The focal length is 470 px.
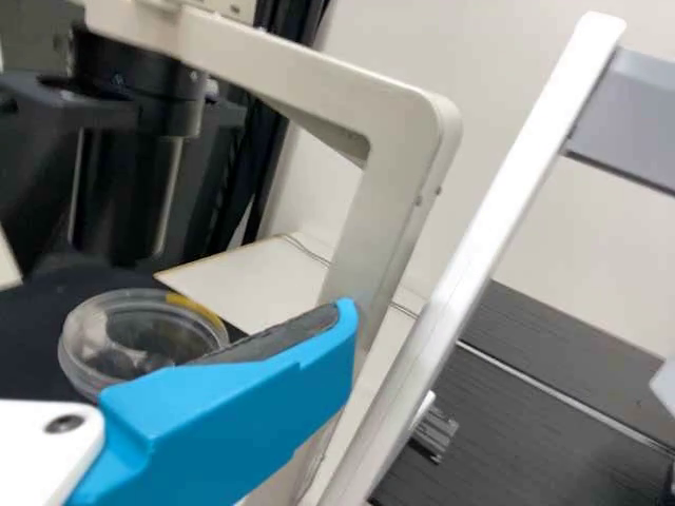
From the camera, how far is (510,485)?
313 millimetres

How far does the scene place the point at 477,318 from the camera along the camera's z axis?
0.539 metres

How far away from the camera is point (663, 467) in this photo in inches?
15.69
